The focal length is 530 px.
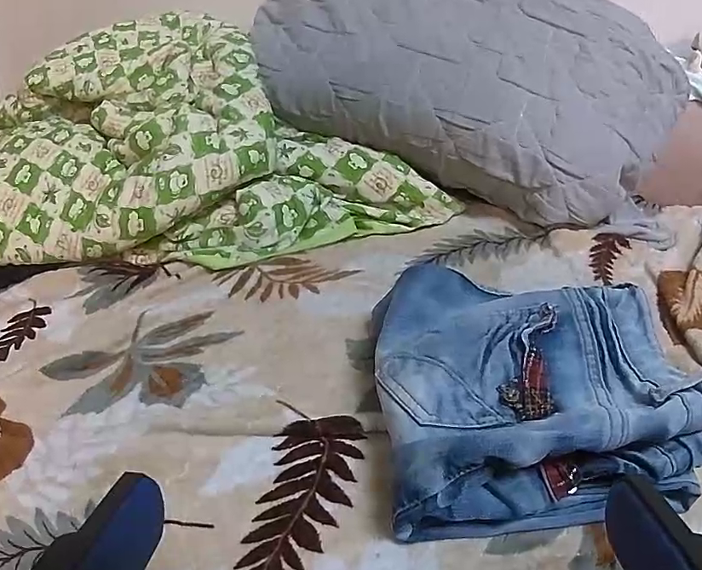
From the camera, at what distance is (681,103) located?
644 millimetres

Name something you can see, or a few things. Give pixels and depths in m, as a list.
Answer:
- grey quilted pillow [461,75]: 0.586 m
- green checked quilt [129,143]: 0.574 m
- leaf-patterned blanket [180,424]: 0.359 m

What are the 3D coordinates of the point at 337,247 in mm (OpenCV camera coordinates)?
(-15, -42, 586)

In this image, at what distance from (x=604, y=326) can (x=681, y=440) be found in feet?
0.39

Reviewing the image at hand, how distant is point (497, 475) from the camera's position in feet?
0.86

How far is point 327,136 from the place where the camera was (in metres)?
0.66

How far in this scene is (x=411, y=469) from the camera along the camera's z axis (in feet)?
0.87

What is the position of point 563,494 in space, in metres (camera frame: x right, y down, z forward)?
(0.121, 0.118, 0.263)

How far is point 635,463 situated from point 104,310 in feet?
1.58

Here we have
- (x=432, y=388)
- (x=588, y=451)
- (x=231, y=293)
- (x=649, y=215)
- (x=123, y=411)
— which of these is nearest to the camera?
(x=588, y=451)

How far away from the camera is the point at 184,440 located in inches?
13.59

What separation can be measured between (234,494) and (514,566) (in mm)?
178

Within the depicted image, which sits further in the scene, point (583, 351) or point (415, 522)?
point (583, 351)

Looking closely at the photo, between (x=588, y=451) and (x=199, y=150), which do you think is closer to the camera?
(x=588, y=451)

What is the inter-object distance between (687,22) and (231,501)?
3.710 ft

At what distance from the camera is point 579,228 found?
0.58m

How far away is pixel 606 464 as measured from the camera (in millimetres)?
264

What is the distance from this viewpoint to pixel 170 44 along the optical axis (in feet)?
2.14
